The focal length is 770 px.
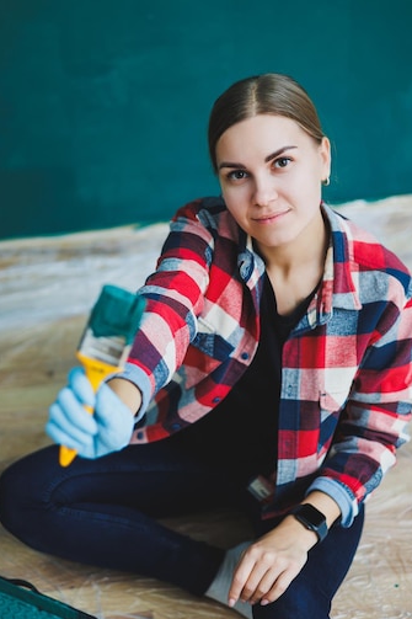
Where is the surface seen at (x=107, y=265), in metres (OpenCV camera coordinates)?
(-0.26, -0.12, 2.06)

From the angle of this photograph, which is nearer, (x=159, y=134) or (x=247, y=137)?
(x=247, y=137)

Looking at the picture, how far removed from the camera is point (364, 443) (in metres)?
1.20

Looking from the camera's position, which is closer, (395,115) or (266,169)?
(266,169)

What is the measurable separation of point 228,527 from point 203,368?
1.32ft

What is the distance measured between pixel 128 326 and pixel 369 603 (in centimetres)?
82

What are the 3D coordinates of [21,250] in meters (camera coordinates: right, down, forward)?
(-0.50, -0.16, 2.11)

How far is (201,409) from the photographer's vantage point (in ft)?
4.09

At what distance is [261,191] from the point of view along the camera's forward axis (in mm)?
1046

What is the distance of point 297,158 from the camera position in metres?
1.06

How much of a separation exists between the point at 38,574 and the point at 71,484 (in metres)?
0.21

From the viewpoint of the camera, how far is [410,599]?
4.40ft

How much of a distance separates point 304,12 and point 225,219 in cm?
88

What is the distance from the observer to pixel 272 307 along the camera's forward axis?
1.18m

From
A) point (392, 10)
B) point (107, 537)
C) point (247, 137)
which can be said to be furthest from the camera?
point (392, 10)

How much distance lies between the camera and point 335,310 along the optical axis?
3.71 feet

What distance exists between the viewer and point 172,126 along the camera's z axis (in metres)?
1.98

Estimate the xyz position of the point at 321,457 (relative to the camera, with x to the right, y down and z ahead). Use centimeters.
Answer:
(19, 24, 125)

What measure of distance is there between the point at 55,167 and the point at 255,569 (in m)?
1.26

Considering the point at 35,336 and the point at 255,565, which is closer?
the point at 255,565

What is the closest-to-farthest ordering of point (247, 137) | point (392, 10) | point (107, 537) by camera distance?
1. point (247, 137)
2. point (107, 537)
3. point (392, 10)

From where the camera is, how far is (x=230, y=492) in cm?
139

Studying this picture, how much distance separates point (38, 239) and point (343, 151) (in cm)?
86
